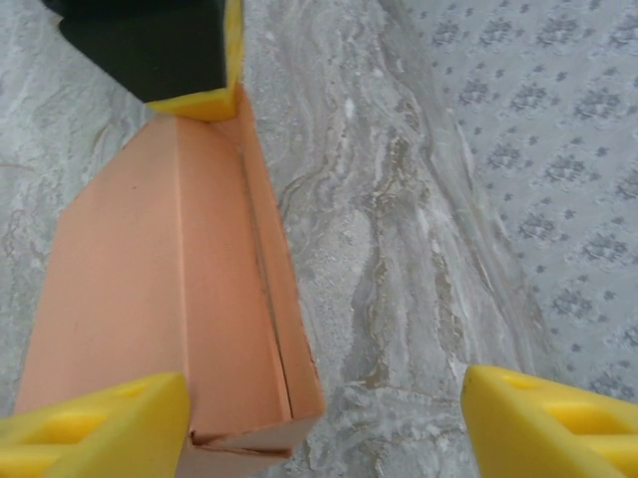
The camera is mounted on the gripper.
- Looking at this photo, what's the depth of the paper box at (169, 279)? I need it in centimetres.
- 12.0 centimetres
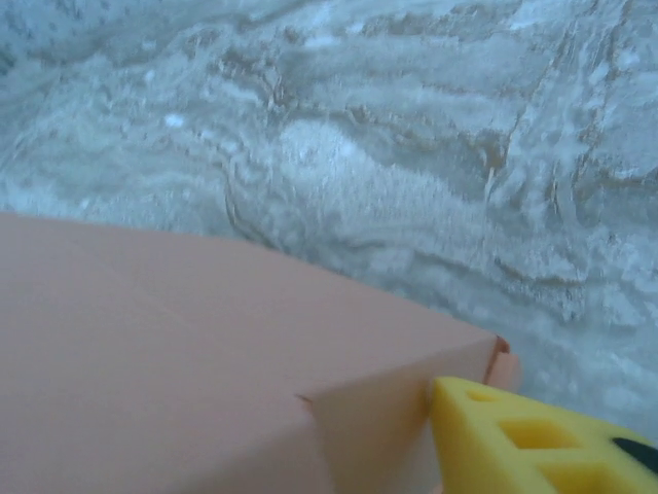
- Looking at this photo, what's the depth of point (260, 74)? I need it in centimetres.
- 36.3 centimetres
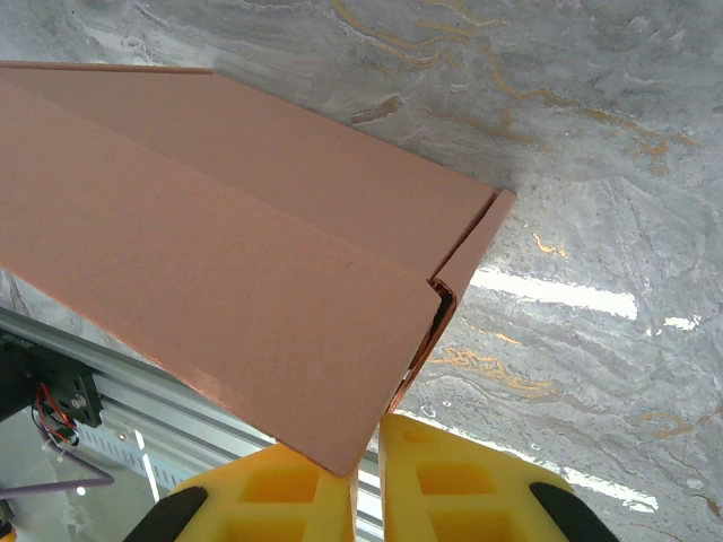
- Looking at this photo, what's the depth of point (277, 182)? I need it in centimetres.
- 11.6 centimetres
